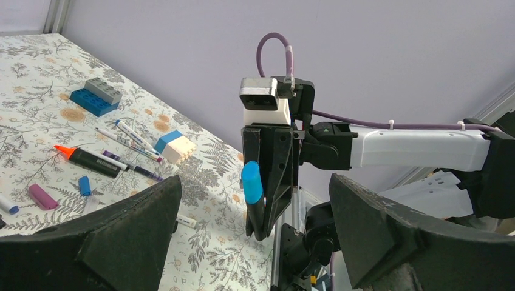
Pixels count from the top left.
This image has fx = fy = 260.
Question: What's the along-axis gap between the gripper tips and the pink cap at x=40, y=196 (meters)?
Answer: 0.087 meters.

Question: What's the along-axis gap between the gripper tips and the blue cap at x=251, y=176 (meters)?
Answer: 0.053 meters.

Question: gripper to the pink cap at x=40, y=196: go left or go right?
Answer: It's left for the pink cap at x=40, y=196.

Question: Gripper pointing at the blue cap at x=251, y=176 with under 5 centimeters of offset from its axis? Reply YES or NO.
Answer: NO

